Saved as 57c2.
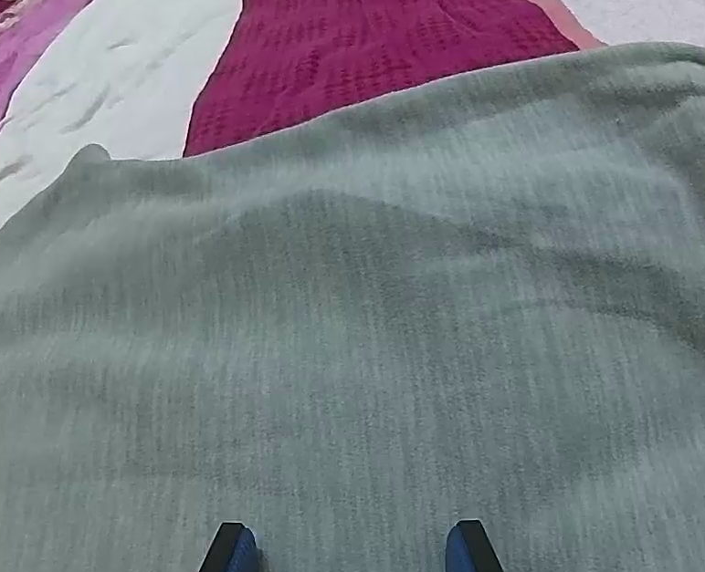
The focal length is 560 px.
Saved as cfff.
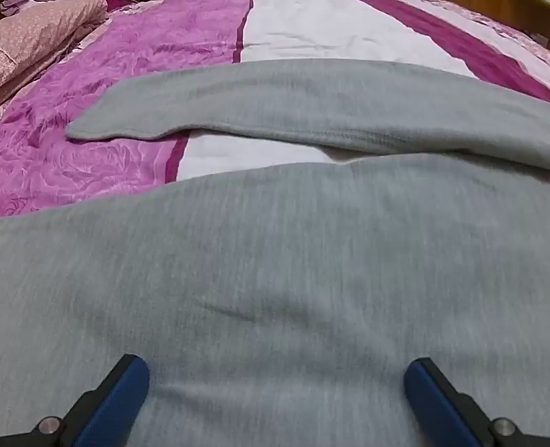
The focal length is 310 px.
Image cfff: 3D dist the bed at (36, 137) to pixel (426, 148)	32.2 centimeters
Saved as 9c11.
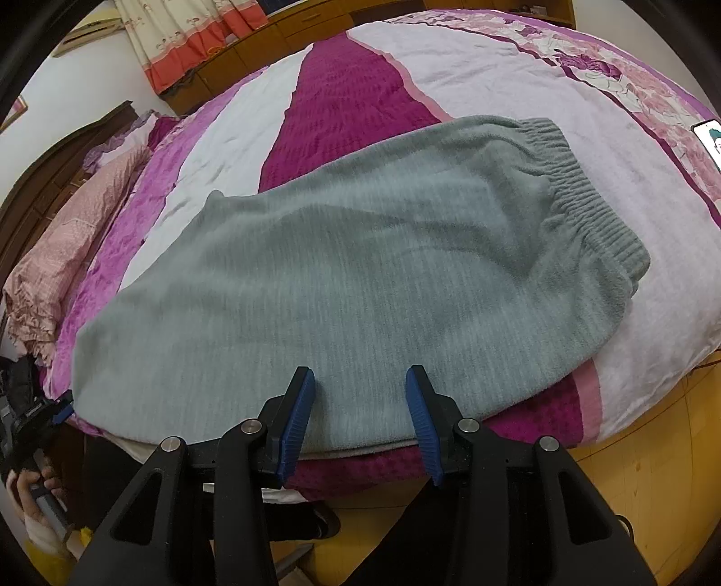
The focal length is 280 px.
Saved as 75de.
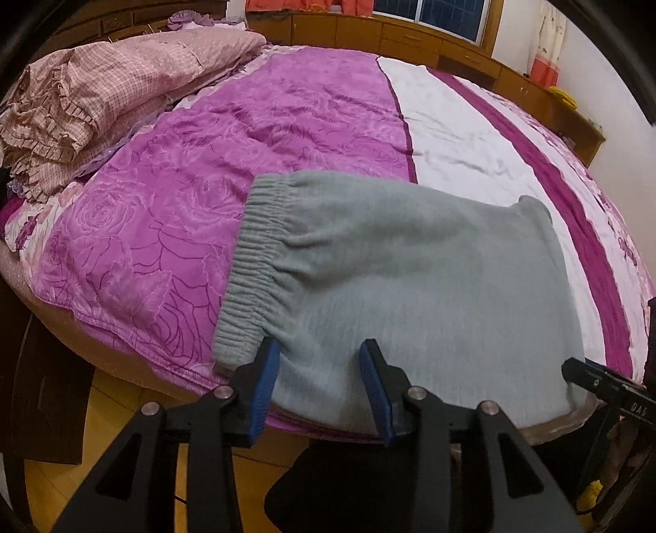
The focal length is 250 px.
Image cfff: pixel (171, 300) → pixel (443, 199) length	12.8 centimeters
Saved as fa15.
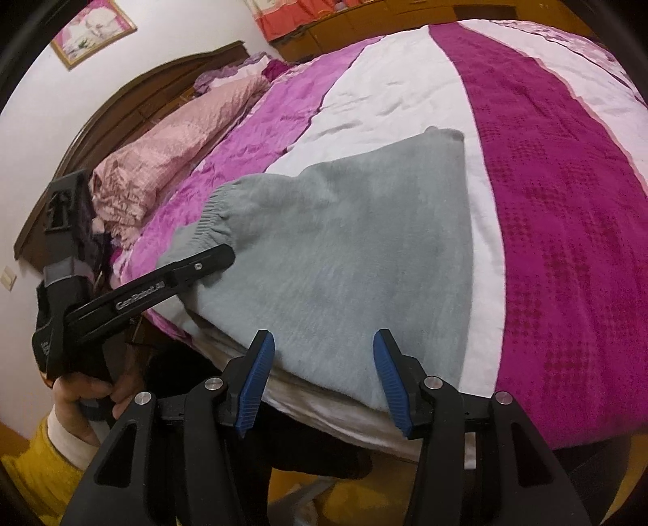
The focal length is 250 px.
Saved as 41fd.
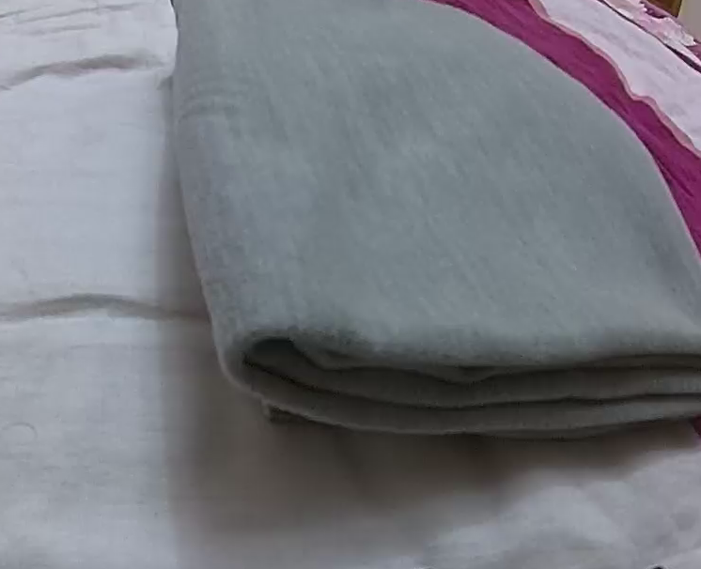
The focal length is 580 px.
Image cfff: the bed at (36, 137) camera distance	22.5 centimeters
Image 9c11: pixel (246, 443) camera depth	6.6 centimeters
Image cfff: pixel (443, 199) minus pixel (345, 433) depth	6.1 centimeters
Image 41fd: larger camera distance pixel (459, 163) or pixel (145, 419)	pixel (459, 163)
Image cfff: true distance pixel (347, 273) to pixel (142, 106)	21.2 centimeters
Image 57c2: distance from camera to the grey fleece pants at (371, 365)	13.7 centimeters
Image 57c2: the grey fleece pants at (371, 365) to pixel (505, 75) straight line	10.1 centimeters
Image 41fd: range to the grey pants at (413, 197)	13.2 centimeters
